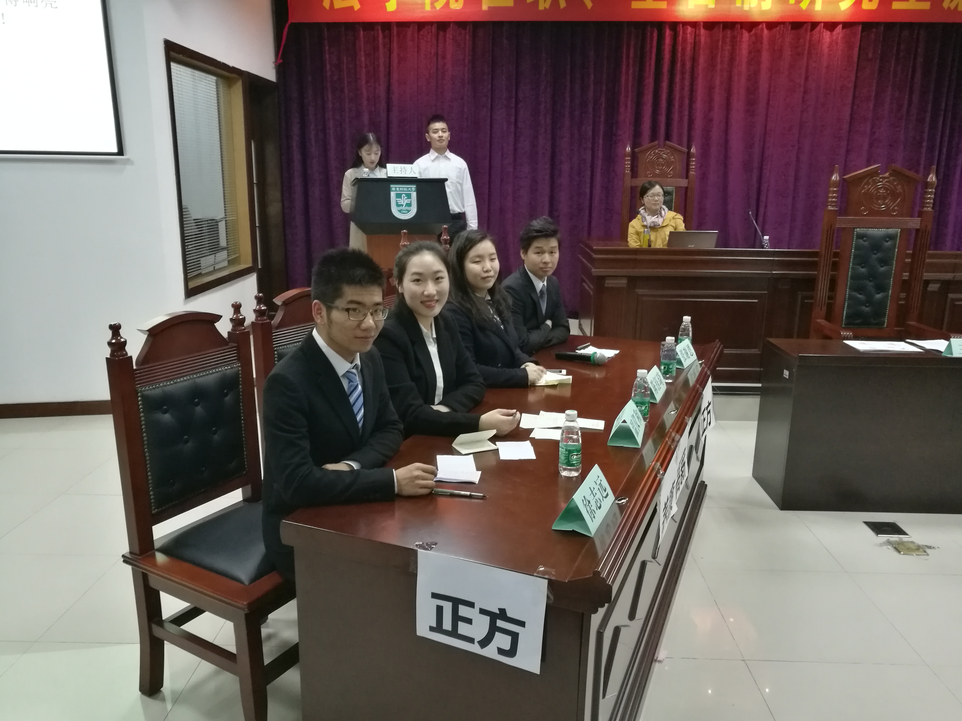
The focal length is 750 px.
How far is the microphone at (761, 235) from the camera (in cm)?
511.6
